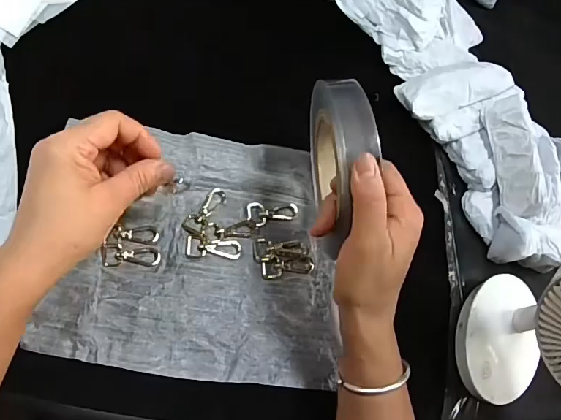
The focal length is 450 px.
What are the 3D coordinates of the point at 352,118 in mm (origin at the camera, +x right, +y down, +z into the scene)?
(54, -62, 312)

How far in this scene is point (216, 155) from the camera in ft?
1.327

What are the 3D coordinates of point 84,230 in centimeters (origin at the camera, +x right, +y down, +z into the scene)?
(-12.1, 1.3, 25.8)

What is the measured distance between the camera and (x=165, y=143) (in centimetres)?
39.5

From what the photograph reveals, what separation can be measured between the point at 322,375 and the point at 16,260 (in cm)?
27.1

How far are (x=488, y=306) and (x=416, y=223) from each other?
0.210m

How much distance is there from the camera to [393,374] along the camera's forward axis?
1.055 ft

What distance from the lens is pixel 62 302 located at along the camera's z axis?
0.325 meters

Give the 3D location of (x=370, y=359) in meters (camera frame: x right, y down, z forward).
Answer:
(0.071, 0.104, 0.309)

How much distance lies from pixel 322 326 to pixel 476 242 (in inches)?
8.69

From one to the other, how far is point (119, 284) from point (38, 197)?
12.2 centimetres

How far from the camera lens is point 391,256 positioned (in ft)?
0.959

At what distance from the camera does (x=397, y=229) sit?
29.7cm

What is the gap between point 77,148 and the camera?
10.00 inches

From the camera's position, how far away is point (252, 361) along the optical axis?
365mm

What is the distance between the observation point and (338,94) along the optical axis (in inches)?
12.50
